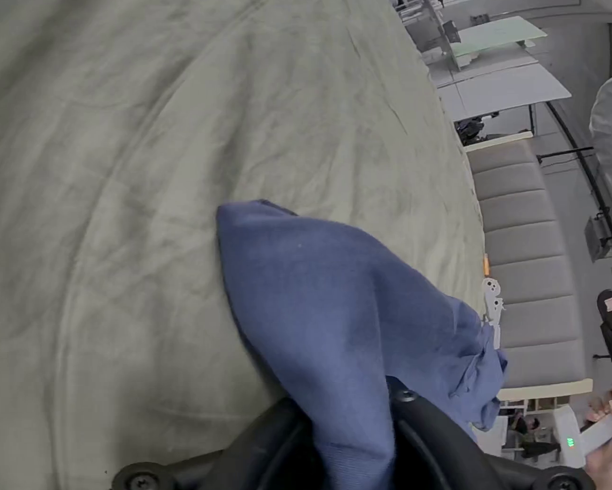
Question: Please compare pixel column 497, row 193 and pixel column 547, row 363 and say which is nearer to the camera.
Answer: Pixel column 547, row 363

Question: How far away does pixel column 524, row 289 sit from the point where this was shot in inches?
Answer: Roughly 29.5 inches

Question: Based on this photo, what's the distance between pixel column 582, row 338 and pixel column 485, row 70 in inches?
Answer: Roughly 137.4 inches

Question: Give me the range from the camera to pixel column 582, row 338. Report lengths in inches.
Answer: Roughly 21.2 inches

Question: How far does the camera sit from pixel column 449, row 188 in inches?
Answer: Roughly 16.1 inches

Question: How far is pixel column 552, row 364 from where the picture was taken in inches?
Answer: Roughly 22.5 inches

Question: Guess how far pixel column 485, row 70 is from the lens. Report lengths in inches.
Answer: Roughly 96.5 inches

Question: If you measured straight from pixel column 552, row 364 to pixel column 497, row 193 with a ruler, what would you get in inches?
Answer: Roughly 29.3 inches

